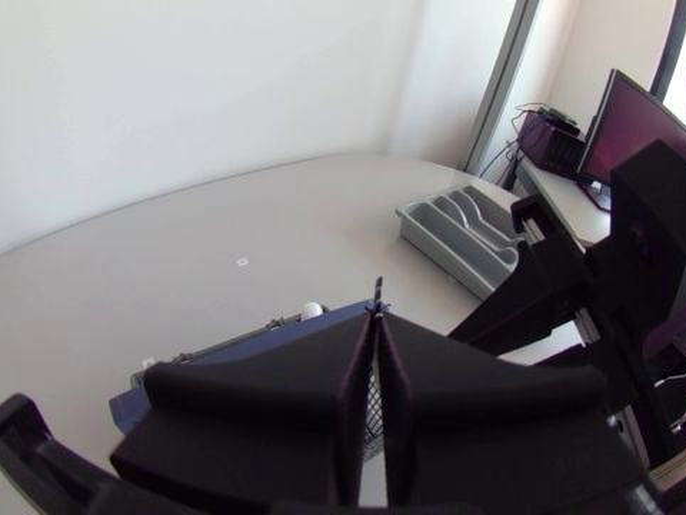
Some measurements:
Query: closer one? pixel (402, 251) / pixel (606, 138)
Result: Pixel (402, 251)
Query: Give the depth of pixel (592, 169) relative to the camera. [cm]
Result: 92.8 cm
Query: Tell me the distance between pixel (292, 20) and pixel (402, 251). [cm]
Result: 54.4 cm
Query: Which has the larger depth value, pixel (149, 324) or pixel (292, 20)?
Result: Pixel (292, 20)
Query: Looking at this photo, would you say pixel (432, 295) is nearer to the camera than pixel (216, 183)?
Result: Yes
